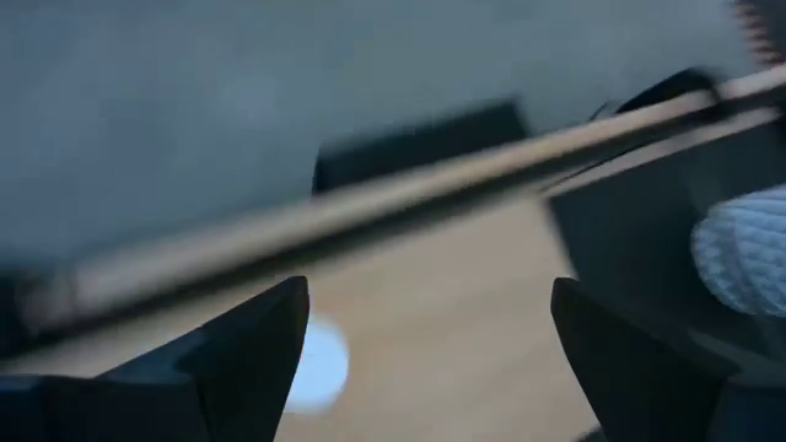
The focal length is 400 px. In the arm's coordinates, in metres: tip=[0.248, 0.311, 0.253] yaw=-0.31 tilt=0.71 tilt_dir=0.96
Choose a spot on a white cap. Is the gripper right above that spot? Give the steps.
White cap: at (317, 364)
Spot straight below the gripper: (345, 334)
Error right in the image ≈ -0.022 m
Error up in the image ≈ -0.020 m
Image right, in the arm's axes = (cos(yaw), sin(yaw)) = (cos(-0.31), sin(-0.31)) = (0.952, -0.305)
Image up, in the arm's axes = (-sin(yaw), cos(yaw)) = (0.305, 0.952)
Move = error right * image right + error up * image up = -0.022 * (0.952, -0.305) + (-0.020) * (0.305, 0.952) = (-0.027, -0.012) m
Target = tip + move = (0.248, 0.311) + (-0.027, -0.012) = (0.221, 0.299) m
Distance to move = sqrt((-0.027)^2 + (-0.012)^2) = 0.030 m
Lined up (within 0.02 m)? 0.030 >= 0.02, so no
